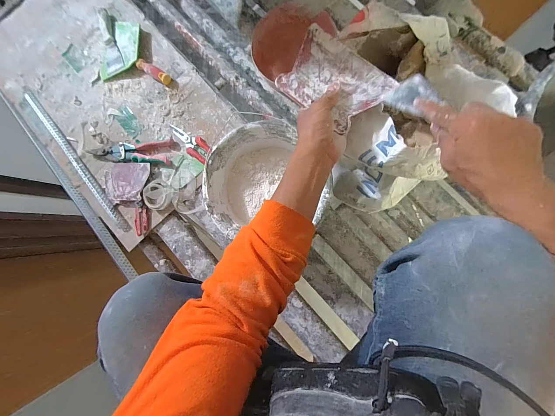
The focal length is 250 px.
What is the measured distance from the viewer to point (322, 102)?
34.3 cm

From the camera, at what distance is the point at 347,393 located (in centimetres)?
19.6

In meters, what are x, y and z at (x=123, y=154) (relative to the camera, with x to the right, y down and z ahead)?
(-0.410, -0.142, 0.663)

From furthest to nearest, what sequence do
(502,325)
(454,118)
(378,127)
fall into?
(378,127), (454,118), (502,325)

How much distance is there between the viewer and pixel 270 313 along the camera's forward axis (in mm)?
297

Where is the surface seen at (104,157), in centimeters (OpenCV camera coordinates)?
(-46.6, -13.6, 67.3)

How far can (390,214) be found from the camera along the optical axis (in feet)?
1.98

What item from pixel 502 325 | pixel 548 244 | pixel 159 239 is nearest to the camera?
pixel 502 325

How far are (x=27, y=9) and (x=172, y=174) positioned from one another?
69.0 centimetres

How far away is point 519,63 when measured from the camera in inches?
23.49

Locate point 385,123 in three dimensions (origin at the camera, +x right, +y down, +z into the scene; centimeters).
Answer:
(16.9, -13.3, 39.0)

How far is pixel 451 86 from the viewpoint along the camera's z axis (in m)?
0.43

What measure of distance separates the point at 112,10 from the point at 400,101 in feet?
2.75

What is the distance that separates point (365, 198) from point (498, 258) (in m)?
0.35

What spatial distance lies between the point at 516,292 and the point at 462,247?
0.04 m

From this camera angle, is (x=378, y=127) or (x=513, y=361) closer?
(x=513, y=361)

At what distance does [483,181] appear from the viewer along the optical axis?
263mm

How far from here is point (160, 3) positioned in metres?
0.71

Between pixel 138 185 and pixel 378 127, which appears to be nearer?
pixel 378 127

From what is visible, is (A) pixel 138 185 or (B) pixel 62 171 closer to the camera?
(A) pixel 138 185

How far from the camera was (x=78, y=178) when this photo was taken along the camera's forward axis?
686 millimetres

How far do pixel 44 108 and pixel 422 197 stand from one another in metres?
1.05

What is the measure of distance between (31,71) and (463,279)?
112.1 centimetres
